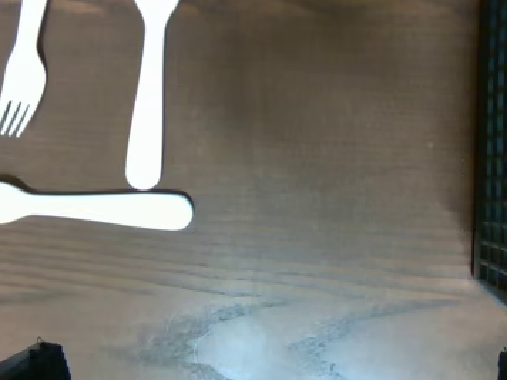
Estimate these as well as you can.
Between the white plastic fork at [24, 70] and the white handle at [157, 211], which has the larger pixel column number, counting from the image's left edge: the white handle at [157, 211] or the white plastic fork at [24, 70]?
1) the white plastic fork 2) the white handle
2

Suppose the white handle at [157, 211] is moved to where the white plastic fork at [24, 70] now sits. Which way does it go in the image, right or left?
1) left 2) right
1

